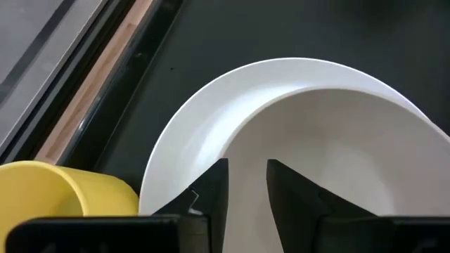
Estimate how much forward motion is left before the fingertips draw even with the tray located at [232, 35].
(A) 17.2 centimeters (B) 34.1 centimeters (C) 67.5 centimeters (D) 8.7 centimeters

A

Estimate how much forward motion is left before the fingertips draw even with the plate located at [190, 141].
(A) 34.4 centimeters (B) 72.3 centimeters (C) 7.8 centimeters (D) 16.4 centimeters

C

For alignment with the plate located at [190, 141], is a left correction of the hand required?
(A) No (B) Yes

B

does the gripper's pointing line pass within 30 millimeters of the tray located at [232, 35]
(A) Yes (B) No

B

